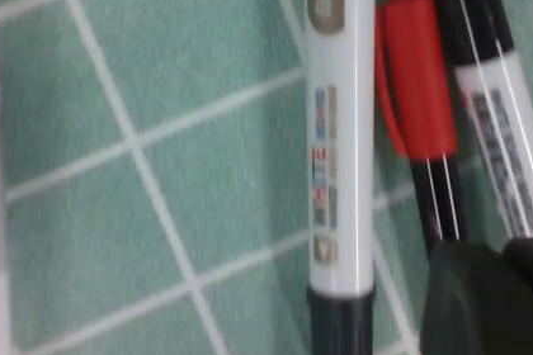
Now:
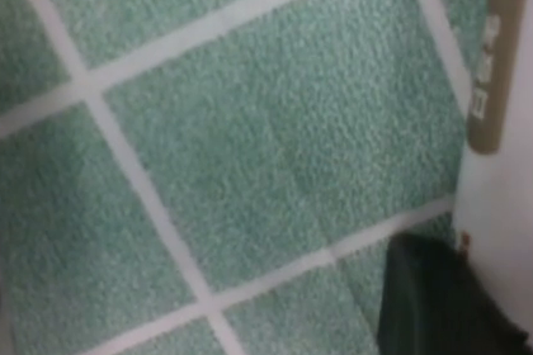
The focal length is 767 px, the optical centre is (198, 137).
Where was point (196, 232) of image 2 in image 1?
[128, 90]
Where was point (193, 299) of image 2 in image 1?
[123, 138]
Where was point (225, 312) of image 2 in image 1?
[143, 148]
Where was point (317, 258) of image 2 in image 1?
[204, 112]
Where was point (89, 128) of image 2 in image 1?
[65, 15]
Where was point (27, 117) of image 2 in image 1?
[27, 5]
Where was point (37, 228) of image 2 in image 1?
[26, 81]
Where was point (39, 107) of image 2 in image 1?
out of view
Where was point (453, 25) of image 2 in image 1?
out of view
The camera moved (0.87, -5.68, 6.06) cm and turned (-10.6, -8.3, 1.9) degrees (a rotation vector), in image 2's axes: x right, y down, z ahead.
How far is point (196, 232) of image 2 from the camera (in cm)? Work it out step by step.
In image 1: (128, 90)
Lens distortion: small
Without the rotation = (128, 90) rotated by (10.6, 8.3, -1.9) degrees = (235, -55)
Parallax in y = -55 - 232 = -287 px
Pixels from centre = -55 - 137 = -192 px
Depth = (focal length * move down - pixels from centre * move ahead) / parallax = (767 * (-5.68) - (-192) * 6.06) / (-287) = (-4356.56 - (-1163.52)) / (-287) = -3193.04 / (-287) = 11.1 cm
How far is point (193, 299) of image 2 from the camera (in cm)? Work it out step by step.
In image 1: (123, 138)
Lens distortion: small
Without the rotation = (123, 138) rotated by (10.6, 8.3, -1.9) degrees = (232, -5)
Parallax in y = -5 - 299 = -304 px
Pixels from centre = -5 - 137 = -142 px
Depth = (focal length * move down - pixels from centre * move ahead) / parallax = (767 * (-5.68) - (-142) * 6.06) / (-304) = (-4356.56 - (-860.52)) / (-304) = -3496.04 / (-304) = 11.5 cm
